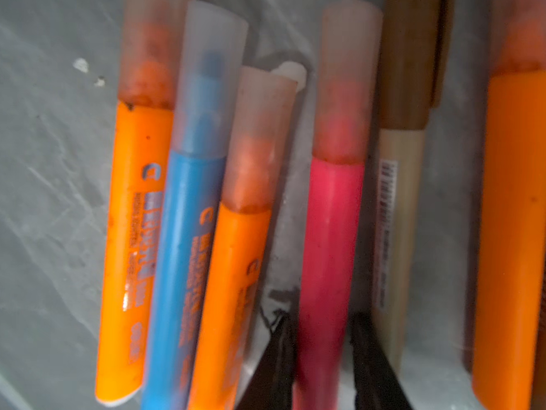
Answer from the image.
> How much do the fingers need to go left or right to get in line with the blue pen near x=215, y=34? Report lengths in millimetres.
left by 26
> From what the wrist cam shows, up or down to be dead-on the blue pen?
up
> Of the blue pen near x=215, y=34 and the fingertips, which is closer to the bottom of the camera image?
the fingertips
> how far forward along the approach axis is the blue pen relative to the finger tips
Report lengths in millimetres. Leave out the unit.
16
